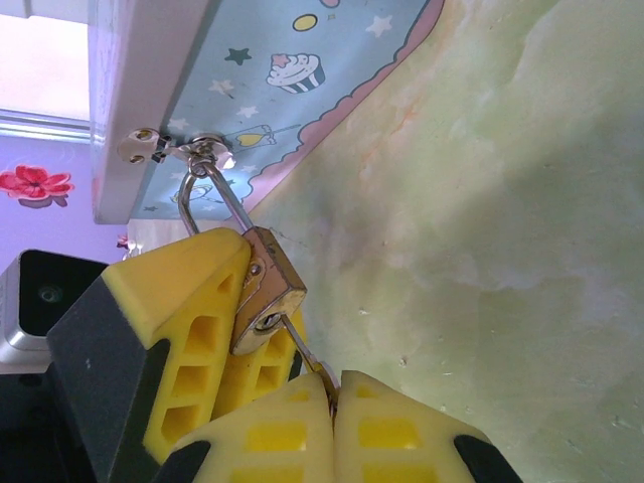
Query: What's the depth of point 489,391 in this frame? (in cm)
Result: 9.5 cm
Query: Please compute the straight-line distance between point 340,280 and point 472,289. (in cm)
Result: 5.8 cm
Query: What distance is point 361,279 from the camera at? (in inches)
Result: 5.4 in
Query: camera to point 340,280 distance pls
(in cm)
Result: 14.7 cm
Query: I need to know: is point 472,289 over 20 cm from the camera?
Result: Nope
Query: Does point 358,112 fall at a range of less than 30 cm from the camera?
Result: Yep
